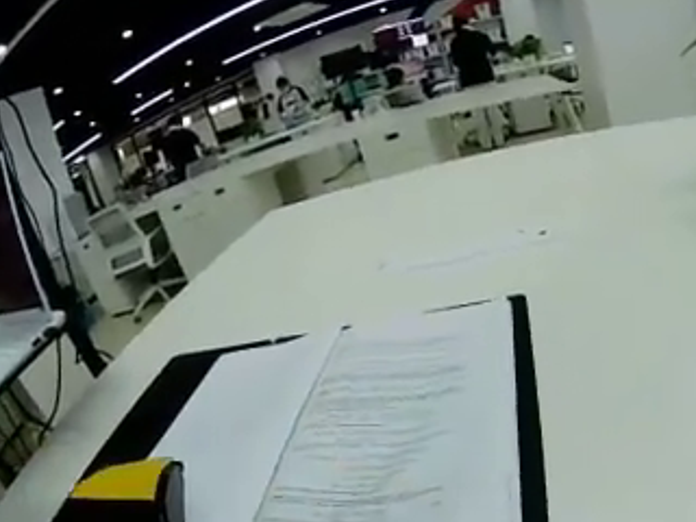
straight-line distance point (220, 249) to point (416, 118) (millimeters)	1456
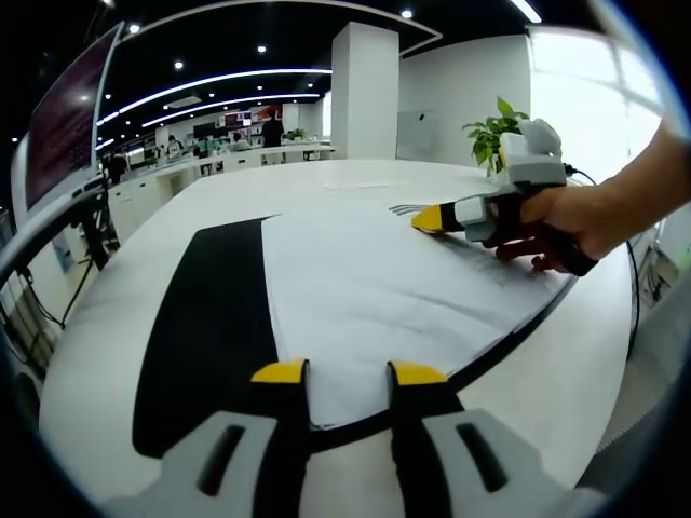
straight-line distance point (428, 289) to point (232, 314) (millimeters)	156
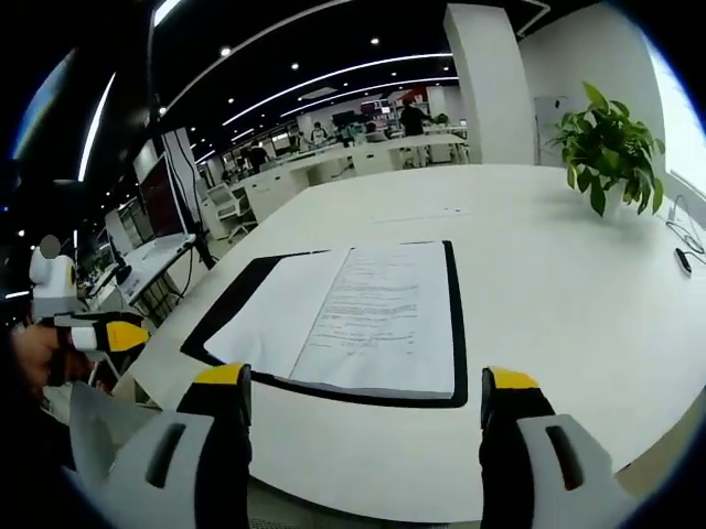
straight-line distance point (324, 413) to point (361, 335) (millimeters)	107
